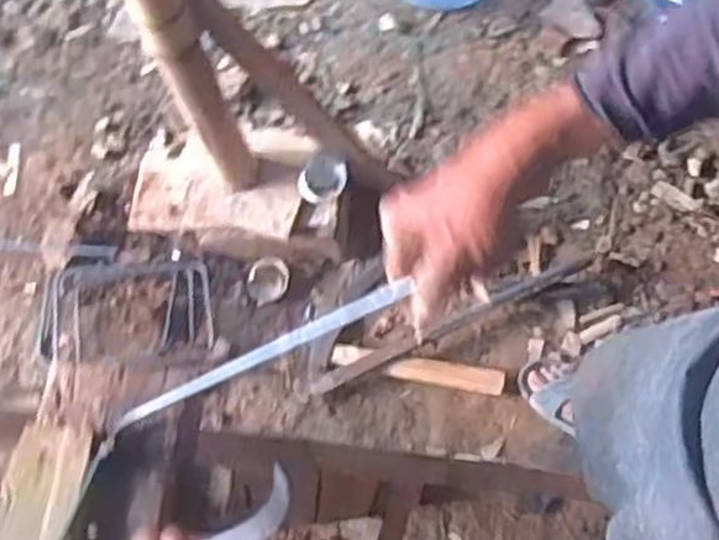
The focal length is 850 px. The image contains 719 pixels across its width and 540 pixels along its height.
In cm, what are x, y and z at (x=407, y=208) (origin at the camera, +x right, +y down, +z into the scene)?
(3.0, -3.5, 50.8)

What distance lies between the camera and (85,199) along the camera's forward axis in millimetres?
1702

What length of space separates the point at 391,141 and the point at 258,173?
0.366m

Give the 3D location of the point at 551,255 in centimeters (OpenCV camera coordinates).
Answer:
(39.1, -2.6, 168.5)

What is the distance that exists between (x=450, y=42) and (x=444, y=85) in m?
0.118

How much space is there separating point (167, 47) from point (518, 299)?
2.572 feet

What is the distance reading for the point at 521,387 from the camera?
1.512 meters

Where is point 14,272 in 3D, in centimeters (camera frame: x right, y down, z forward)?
(-64.3, 1.1, 167.1)

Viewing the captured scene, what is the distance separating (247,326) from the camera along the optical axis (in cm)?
160.3

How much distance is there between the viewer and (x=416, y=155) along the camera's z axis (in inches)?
68.79

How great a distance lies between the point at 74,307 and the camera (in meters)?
1.625

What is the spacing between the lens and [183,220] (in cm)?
158.7

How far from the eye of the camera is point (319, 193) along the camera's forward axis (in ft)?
5.034

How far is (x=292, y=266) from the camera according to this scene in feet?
5.332

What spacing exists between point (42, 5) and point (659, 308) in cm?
151.2

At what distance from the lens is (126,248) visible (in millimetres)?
1668
